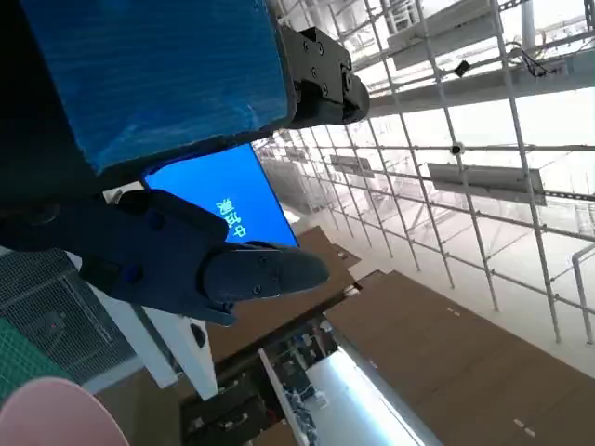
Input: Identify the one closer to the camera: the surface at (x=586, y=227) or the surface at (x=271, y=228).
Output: the surface at (x=271, y=228)
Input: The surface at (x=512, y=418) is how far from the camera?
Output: 7.1 ft
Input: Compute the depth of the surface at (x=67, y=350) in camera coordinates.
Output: 3.6 ft
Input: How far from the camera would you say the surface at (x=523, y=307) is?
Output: 10.2 ft
